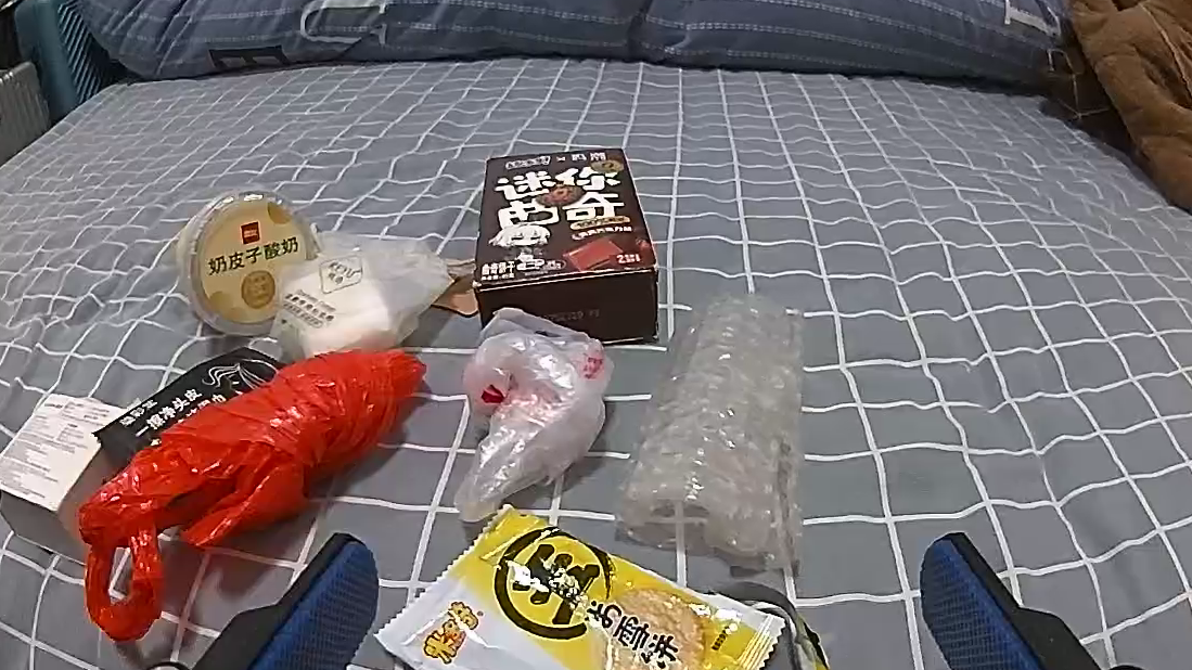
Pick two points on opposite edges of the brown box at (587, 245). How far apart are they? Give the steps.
Real span ≈ 9.1 cm
Edges: (477, 245), (652, 245)
Span in pixels = 652 − 477 = 175 px
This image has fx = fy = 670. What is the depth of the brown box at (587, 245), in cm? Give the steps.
Depth = focal length × real span ÷ span in pixels = 670 × 9.1 ÷ 175 = 34.8 cm
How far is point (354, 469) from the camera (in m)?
0.271
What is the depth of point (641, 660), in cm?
20.6
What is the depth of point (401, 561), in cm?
23.4
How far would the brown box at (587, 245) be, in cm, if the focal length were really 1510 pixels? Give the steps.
Depth = focal length × real span ÷ span in pixels = 1510 × 9.1 ÷ 175 = 78.5 cm
